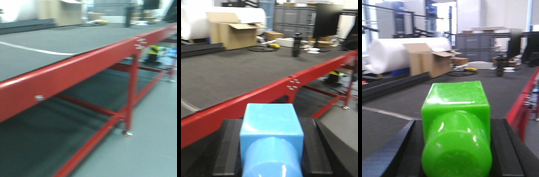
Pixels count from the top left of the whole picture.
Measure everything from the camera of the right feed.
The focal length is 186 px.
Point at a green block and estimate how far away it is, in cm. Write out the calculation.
Position in the image: (456, 117)
Edge pixels: (423, 129), (490, 128)
Size in the image = sqrt((490 - 423)^2 + (129 - 128)^2) = 67 px
Physical size: about 3.5 cm
Depth = focal length * physical size / size in the image = 186 * 3.5 / 67 = 9.7 cm
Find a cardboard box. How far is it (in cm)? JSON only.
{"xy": [428, 59], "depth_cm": 172.6}
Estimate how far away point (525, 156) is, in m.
0.084
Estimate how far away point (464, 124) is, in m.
0.087
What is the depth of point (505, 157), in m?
0.085
